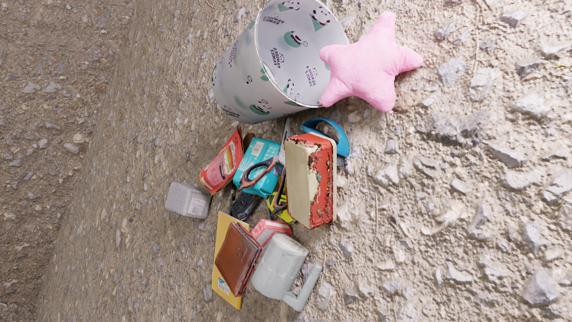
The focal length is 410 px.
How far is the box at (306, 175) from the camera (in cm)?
76.3
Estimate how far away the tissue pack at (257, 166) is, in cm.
93.7
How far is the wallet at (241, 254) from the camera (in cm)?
85.8
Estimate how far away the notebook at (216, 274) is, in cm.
100.9
